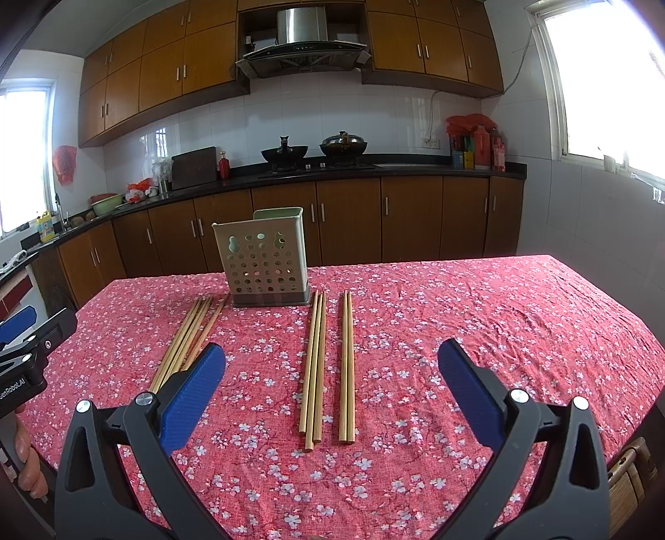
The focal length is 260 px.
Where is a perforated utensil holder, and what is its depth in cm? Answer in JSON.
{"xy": [262, 252], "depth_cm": 36.9}
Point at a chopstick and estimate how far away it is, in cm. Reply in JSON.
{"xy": [312, 323], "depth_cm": 35.3}
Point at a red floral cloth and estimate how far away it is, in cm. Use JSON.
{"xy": [245, 443], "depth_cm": 18.7}
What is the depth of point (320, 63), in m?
1.430
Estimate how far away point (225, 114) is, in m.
1.677
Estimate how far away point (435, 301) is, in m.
0.395
